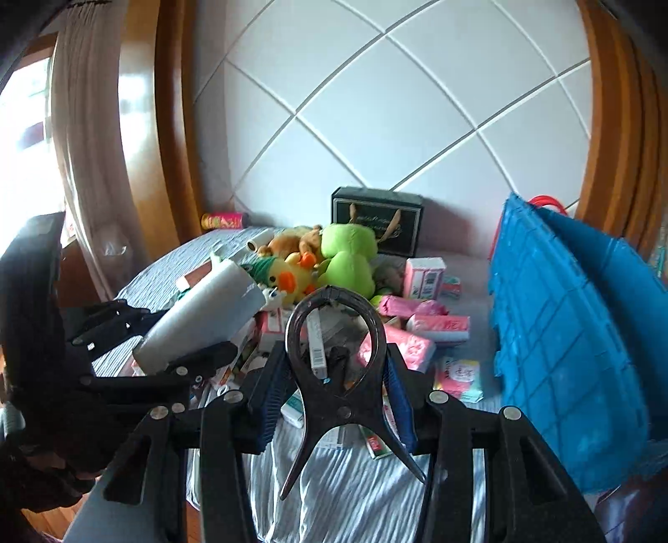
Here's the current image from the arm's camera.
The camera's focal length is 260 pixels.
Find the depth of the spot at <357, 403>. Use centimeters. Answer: 10.2
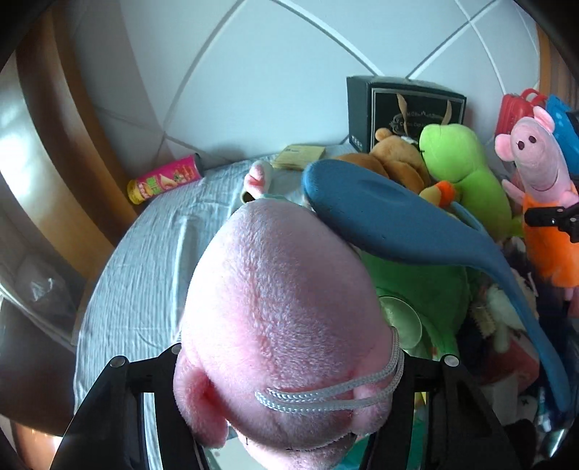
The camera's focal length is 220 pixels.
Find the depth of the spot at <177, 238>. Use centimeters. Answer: 38.2
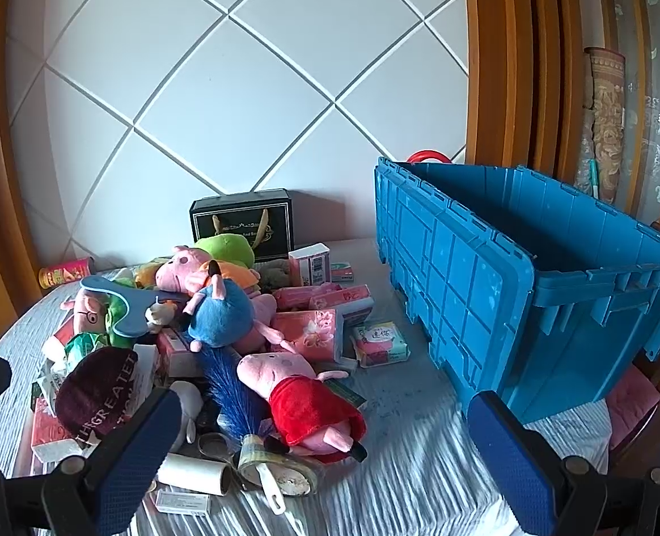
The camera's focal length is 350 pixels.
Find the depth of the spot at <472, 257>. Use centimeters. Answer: 36.6
